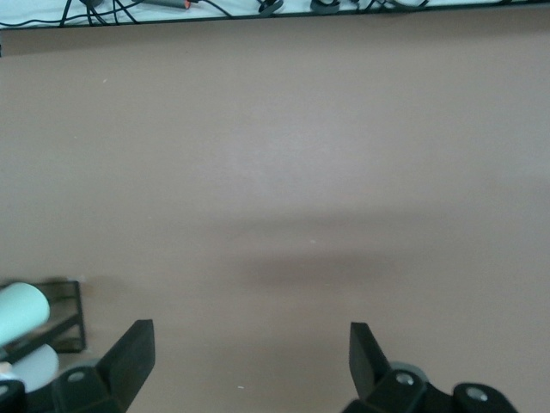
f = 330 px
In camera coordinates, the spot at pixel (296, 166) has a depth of 56.2 centimeters.
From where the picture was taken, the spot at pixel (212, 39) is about 55.0 centimeters away.
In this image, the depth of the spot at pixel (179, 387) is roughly 60.8 centimeters.
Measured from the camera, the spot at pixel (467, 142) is 54.5 centimeters away.
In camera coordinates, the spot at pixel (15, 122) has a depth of 58.0 centimeters.
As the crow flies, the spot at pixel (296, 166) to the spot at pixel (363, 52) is 21.4 centimeters.
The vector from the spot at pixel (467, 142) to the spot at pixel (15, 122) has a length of 77.8 centimeters.
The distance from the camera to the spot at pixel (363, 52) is 54.0 centimeters.
